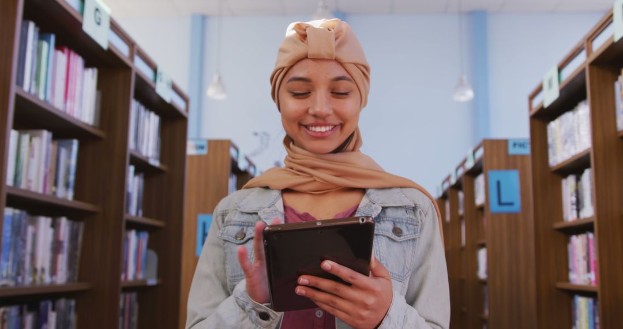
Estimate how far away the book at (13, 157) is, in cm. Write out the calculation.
Endpoints: (14, 130), (9, 185)
Real size ~ 21.0 cm
Size in the image = sqrt((14 - 9)**2 + (185 - 130)**2) = 55 px
Focal length ~ 590 px
Depth = focal length * real size / size in the image = 590 * 21.0 / 55 = 225.3 cm
